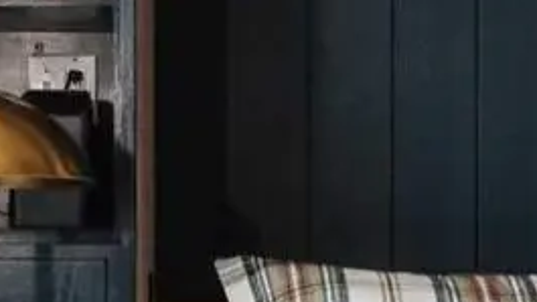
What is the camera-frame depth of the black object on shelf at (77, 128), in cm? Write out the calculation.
Edge pixels: (56, 90), (47, 230)
Physical span across the line of sight ≈ 21.5 cm
Span in the image = √((56 − 47)² + (230 − 90)²) = 140 px
Focal length ≈ 1720 px
Distance = focal length × physical span / span in the image = 1720 × 21.5 / 140 = 264.1 cm
